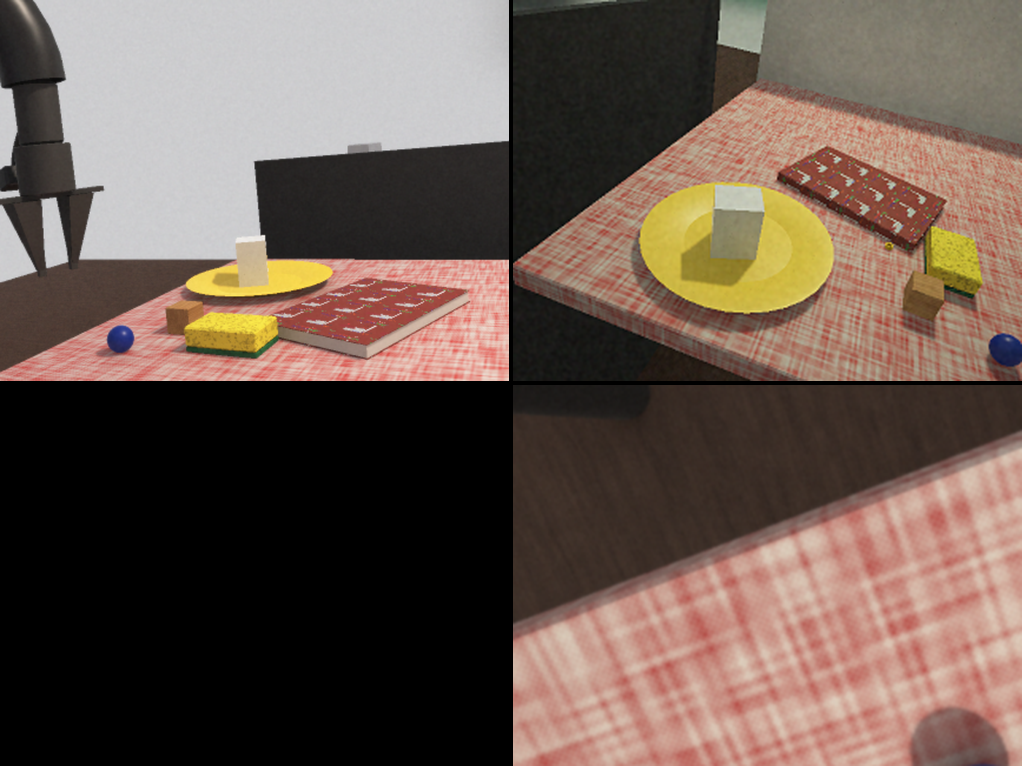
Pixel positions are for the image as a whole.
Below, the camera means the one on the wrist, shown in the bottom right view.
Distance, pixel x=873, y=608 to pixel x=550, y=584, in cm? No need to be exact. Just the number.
106

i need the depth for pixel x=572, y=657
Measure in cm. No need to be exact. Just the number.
21

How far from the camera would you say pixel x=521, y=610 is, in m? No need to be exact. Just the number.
1.19

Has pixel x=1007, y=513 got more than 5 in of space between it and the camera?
Yes

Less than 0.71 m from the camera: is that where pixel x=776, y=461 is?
No

